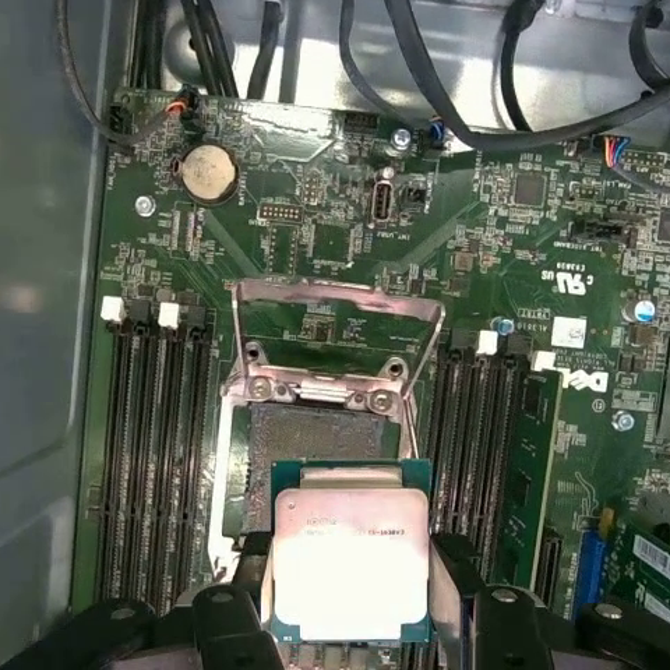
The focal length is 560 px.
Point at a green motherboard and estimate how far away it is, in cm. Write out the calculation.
Position in the image: (540, 251)
Edge pixels: (91, 352), (666, 362)
Size in the image = √((666 - 91)² + (362 - 352)²) = 575 px
True size ≈ 22.9 cm
Distance = focal length × true size / size in the image = 560 × 22.9 / 575 = 22.3 cm
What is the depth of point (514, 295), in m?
0.218
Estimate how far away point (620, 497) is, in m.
0.224
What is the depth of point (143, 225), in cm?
21.5
